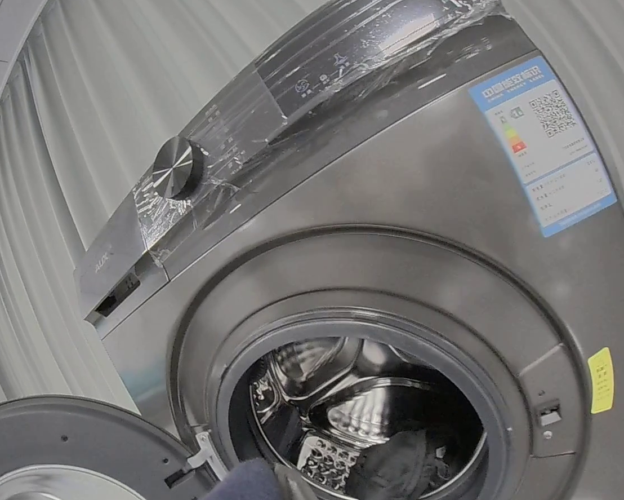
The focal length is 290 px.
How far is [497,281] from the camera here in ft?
0.644

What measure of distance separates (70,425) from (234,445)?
20.5 centimetres

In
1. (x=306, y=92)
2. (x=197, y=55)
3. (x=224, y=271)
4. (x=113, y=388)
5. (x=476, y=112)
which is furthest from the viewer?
(x=113, y=388)

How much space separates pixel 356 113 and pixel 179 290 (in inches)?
9.18

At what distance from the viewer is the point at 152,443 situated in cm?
26.6

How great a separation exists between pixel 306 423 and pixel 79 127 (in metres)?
1.459

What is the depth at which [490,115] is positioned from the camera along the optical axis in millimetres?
185

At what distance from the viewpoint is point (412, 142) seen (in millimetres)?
203

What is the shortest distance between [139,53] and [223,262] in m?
1.165

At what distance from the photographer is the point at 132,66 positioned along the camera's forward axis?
3.067 ft

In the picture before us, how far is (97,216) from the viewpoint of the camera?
1021 millimetres

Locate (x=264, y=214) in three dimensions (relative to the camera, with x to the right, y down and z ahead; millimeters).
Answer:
(-39, -30, 244)

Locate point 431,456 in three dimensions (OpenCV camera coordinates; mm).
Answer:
(172, 264, 323)

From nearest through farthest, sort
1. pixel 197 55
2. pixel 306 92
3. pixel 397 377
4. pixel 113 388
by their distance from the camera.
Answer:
pixel 306 92 < pixel 397 377 < pixel 197 55 < pixel 113 388

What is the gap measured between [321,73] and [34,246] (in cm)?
187.8

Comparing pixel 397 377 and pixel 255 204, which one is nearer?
pixel 255 204

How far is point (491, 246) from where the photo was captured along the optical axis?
19.3 cm

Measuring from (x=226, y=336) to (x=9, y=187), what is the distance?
7.244 feet

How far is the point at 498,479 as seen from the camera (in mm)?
194

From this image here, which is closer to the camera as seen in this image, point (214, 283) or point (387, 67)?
point (387, 67)

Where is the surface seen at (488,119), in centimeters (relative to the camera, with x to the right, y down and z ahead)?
(12.0, -9.2, 18.6)

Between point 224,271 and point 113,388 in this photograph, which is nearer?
point 224,271

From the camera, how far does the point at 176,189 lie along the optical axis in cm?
25.2
